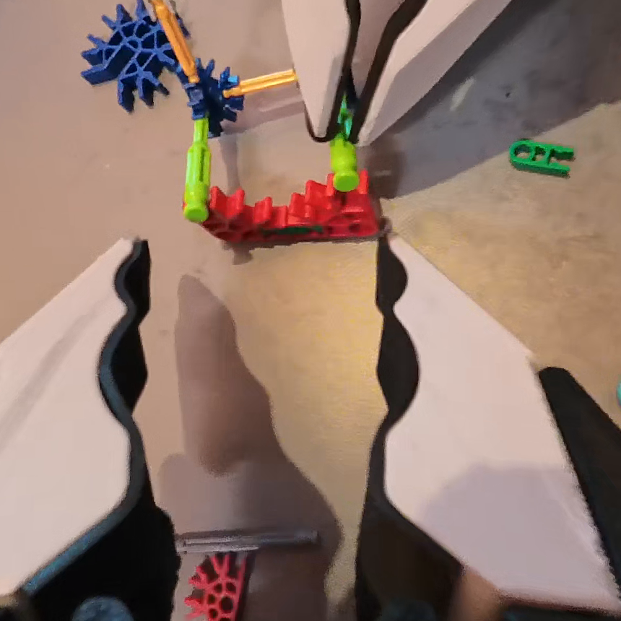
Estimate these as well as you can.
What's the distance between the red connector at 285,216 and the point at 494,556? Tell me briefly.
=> Looks like 4.1 inches.
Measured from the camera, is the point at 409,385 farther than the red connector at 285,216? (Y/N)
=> N
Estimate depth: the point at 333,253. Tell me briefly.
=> It's roughly 6.2 inches from the lens.
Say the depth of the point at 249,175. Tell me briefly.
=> 6.7 inches or so.
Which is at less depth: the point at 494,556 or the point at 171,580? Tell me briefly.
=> It looks like the point at 494,556 is nearer.
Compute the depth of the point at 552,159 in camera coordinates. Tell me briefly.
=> 5.8 inches or so.
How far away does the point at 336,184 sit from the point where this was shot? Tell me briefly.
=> Approximately 5.3 inches.
